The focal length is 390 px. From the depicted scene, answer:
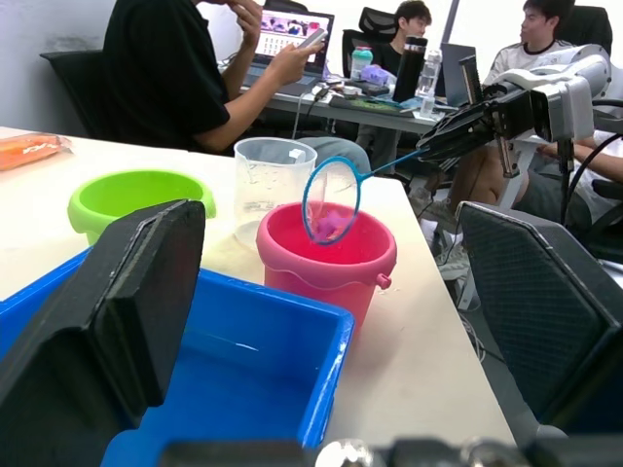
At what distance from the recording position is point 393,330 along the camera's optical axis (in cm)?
34.3

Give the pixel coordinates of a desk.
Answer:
(419, 331)

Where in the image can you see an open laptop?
[292, 29]

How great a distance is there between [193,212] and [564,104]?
0.337m

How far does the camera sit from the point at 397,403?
272 millimetres

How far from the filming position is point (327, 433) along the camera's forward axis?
24.4 cm

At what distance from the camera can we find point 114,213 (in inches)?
14.02

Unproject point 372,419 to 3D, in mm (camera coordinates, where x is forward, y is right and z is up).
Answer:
(258, 40, -125)

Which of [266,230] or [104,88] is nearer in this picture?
[266,230]

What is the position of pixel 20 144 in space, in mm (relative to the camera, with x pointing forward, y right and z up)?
(581, -449, 139)

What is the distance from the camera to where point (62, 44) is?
0.915m

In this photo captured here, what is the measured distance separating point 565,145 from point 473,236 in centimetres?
30.9

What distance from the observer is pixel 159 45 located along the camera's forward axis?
2.662 feet

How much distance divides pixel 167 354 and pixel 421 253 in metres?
0.399

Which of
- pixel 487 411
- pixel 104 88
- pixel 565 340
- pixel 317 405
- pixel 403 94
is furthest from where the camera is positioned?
pixel 403 94

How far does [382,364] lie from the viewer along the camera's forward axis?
0.305m

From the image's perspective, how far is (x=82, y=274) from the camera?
0.061 metres

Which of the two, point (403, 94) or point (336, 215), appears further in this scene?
point (403, 94)
